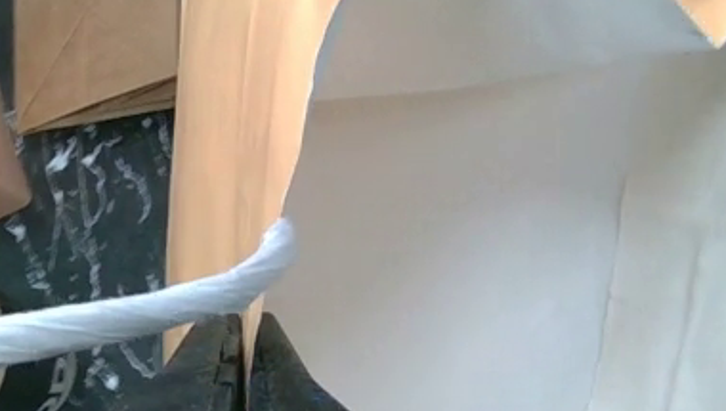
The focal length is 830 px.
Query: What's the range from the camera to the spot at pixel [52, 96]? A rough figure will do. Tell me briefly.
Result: Relative to the camera, the spot at pixel [52, 96] sits at a depth of 44 centimetres.
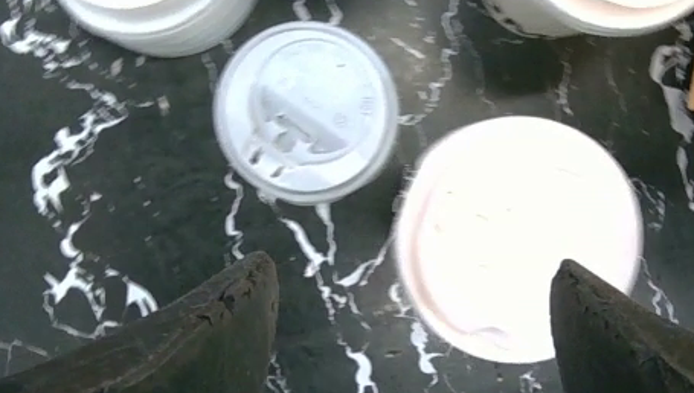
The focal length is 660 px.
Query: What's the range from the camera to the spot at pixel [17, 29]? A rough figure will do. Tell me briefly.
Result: Relative to the camera, the spot at pixel [17, 29] sits at a depth of 33 centimetres.
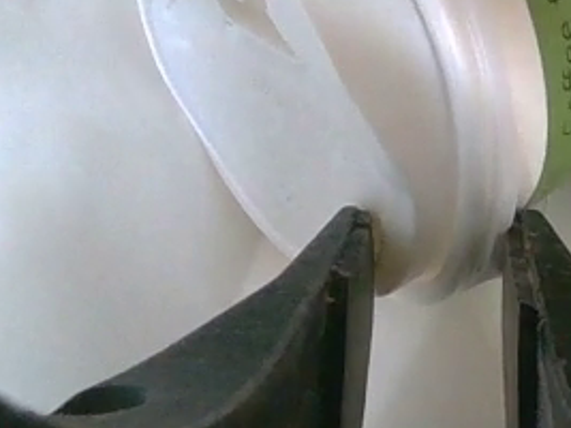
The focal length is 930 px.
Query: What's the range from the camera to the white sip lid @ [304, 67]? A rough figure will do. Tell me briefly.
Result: Relative to the camera, the white sip lid @ [304, 67] sits at a depth of 15 centimetres.
